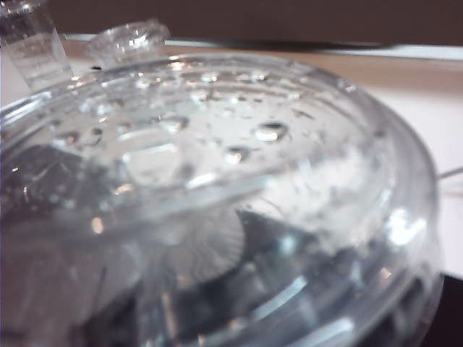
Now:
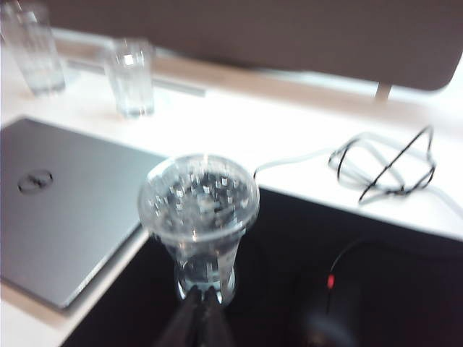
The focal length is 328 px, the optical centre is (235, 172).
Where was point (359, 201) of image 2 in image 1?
out of view
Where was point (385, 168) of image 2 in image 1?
out of view
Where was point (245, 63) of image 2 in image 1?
[307, 41]
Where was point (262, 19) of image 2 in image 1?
out of view
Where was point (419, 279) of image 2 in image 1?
out of view
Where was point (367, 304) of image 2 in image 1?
out of view
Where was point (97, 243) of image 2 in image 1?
out of view
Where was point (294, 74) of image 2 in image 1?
[381, 49]
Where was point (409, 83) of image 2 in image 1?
out of view
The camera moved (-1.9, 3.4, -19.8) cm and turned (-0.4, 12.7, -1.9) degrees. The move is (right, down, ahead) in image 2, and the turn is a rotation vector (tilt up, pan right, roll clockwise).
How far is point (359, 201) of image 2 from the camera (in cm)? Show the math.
Match in image 1: out of view, so can't triangulate
Depth by eye ≈ 42.3 cm
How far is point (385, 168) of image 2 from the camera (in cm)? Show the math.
Match in image 1: out of view, so can't triangulate
Depth by eye ≈ 47.5 cm
